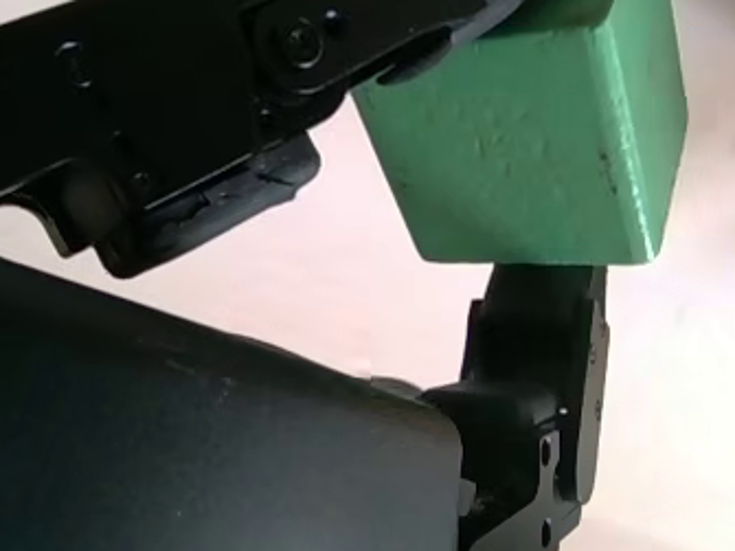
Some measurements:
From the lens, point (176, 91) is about 8.4 centimetres away.
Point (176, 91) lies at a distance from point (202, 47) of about 0.5 centimetres.
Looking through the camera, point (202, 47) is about 8.6 centimetres away.
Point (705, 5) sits 22.5 centimetres from the camera.
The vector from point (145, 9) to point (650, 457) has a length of 57.3 centimetres.
